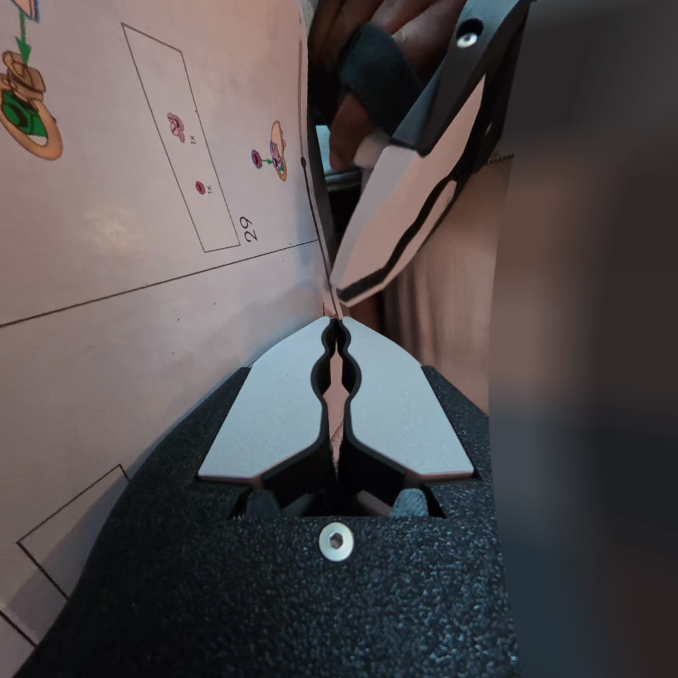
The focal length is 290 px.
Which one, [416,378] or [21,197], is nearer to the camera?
[21,197]

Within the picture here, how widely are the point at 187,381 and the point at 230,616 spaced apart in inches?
2.25

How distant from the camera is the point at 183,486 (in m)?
0.062

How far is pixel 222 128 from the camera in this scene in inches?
3.90

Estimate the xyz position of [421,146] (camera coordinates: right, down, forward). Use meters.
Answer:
(0.028, -0.066, 0.100)

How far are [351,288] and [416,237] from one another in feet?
0.145

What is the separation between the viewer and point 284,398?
84 millimetres

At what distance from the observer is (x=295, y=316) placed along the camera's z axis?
135 millimetres

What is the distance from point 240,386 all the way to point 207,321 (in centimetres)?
2.3

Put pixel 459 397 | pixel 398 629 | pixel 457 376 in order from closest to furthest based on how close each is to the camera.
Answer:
pixel 398 629 → pixel 459 397 → pixel 457 376

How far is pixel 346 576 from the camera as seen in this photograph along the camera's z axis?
0.149ft

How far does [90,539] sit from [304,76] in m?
0.194

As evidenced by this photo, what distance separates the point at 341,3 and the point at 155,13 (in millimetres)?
93

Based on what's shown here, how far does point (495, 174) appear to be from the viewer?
0.718 feet

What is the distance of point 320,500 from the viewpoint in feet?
0.466

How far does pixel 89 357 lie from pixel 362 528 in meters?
0.066

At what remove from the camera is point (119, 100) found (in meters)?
0.070

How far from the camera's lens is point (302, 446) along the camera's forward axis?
0.070 m

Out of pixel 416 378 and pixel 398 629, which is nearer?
pixel 398 629

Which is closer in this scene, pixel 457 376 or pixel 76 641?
pixel 76 641

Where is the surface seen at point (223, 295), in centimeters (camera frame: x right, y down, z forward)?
(-3.9, -1.5, 9.7)

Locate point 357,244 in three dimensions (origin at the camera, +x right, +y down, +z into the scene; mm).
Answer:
(7, -37, 113)

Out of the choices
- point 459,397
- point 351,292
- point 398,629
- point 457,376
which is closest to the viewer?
point 398,629
